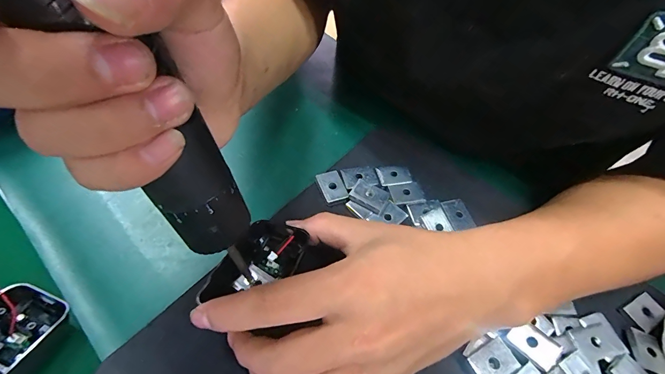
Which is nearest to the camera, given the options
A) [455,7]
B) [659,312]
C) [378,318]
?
[378,318]

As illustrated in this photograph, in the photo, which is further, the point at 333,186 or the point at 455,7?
the point at 333,186

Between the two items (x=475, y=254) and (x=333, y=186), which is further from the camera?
(x=333, y=186)

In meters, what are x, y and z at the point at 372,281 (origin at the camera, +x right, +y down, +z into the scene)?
(0.019, 0.045, 0.166)

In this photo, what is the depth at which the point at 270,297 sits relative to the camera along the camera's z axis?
0.166 m

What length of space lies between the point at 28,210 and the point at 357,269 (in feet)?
0.801

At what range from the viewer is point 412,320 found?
0.555ft

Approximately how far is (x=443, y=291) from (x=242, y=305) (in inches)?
3.92

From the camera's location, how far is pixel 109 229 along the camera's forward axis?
24.7 cm

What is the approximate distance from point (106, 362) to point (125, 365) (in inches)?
0.40

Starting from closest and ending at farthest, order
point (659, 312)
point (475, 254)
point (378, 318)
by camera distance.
1. point (378, 318)
2. point (475, 254)
3. point (659, 312)

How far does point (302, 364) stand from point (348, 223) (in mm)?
84

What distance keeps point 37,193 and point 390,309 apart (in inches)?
10.63

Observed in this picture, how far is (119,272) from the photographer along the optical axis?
231mm

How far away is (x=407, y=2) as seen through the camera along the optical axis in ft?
0.769

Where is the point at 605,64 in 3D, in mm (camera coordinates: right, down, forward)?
(147, -66, 187)

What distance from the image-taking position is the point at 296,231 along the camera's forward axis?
229 millimetres

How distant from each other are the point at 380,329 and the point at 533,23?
0.186 meters

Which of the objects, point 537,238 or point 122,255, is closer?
point 537,238

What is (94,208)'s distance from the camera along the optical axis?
0.256 meters

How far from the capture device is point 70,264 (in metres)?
0.229

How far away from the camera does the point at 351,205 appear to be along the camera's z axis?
0.272 meters

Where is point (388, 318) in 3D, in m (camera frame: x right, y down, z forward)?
(0.027, 0.063, 0.166)
